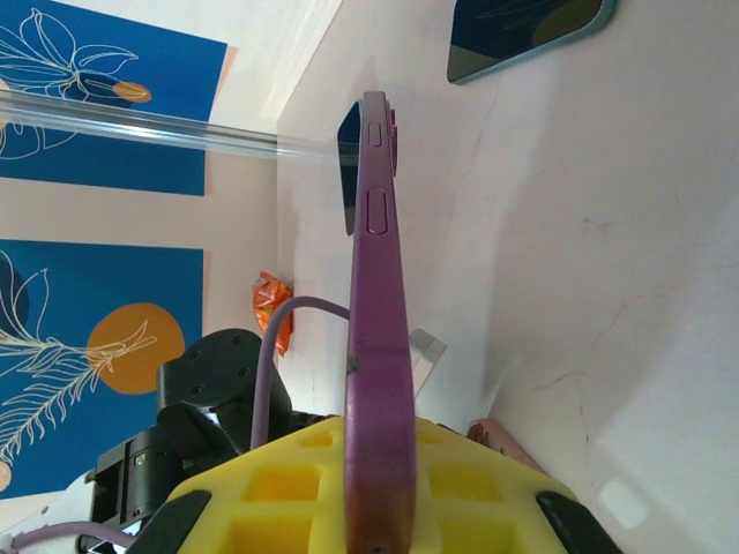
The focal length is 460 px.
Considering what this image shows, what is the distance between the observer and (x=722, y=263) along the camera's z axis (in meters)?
0.19

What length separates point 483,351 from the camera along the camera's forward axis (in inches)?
12.77

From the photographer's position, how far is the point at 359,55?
1.787 ft

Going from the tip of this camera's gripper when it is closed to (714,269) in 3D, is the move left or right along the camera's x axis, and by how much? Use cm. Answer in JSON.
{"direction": "right", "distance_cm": 14.7}

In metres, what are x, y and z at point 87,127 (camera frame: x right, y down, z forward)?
(-0.513, -0.274, 0.824)

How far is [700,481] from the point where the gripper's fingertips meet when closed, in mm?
182

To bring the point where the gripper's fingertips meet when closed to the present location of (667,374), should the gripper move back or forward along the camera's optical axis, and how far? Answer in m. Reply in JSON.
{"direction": "forward", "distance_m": 0.113}

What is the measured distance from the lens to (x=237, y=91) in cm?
80.7

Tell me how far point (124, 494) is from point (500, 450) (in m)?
0.24

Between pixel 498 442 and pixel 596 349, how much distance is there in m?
0.10

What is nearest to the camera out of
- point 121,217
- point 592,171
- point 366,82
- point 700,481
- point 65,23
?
point 700,481

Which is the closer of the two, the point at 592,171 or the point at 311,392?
the point at 592,171

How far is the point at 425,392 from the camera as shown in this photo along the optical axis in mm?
390

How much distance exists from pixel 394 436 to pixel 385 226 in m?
0.04

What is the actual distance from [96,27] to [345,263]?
19.64 inches

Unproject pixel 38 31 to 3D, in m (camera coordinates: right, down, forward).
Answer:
(-0.469, -0.350, 0.642)

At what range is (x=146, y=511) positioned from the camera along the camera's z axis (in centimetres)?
27.1

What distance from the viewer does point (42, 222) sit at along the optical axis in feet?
2.56

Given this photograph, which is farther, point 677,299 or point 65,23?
point 65,23

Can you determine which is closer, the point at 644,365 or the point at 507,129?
the point at 644,365

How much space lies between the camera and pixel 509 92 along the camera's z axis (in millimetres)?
308

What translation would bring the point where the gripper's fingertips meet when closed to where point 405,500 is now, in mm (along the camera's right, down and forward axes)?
(3, -7, -40)

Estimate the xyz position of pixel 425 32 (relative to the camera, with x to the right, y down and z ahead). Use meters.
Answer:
(0.053, -0.223, 0.411)

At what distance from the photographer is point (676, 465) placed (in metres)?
0.20

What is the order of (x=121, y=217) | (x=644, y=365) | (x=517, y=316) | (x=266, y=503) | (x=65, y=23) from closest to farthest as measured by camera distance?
(x=266, y=503) → (x=644, y=365) → (x=517, y=316) → (x=65, y=23) → (x=121, y=217)

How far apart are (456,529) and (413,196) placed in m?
0.38
